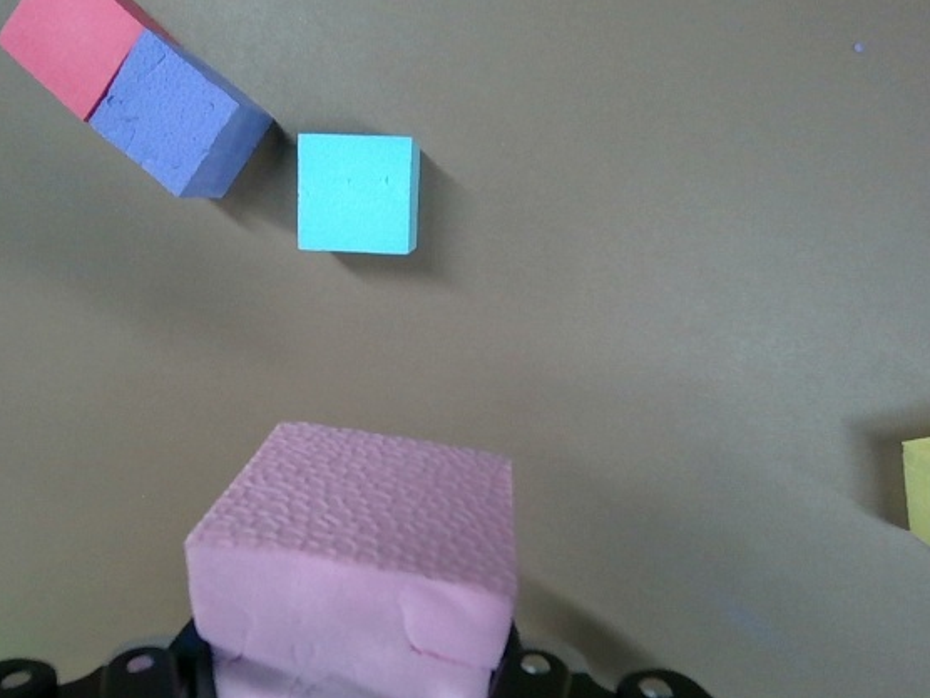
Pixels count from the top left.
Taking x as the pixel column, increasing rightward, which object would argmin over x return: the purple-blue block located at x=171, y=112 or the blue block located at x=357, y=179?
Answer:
The purple-blue block.
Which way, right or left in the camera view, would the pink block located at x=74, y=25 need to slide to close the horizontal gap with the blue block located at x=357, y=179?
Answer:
Right.
